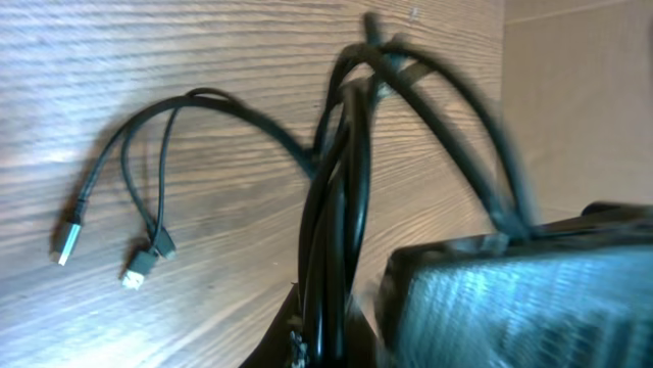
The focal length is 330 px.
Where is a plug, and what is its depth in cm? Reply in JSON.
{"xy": [141, 264], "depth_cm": 24.8}
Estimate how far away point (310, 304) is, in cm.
7.6
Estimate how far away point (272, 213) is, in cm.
33.2
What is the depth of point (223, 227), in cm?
29.7
